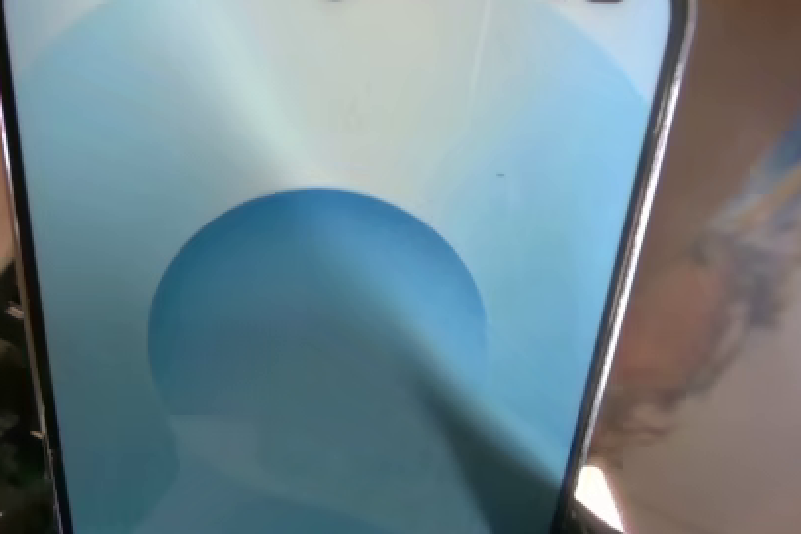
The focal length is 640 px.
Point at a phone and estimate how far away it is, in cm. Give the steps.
Position in the image: (335, 129)
Edge pixels: (24, 296), (622, 296)
Span in the image = 622 − 24 = 598 px
Real span ≈ 6.9 cm
Depth = focal length × real span ÷ span in the image = 640 × 6.9 ÷ 598 = 7.4 cm
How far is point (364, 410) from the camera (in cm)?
7.9
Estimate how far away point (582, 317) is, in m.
0.075
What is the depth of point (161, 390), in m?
0.078
